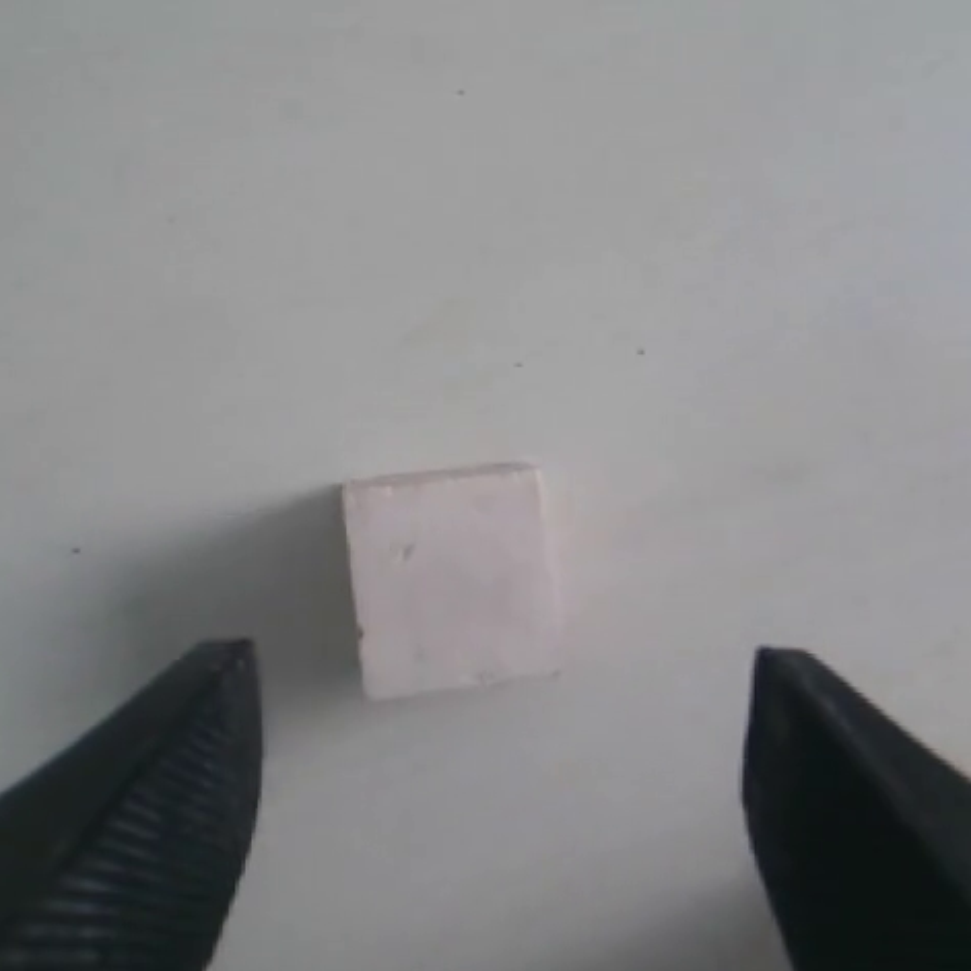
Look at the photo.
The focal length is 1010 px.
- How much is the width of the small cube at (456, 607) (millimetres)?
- roughly 38 millimetres
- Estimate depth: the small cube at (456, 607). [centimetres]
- roughly 19.3 centimetres
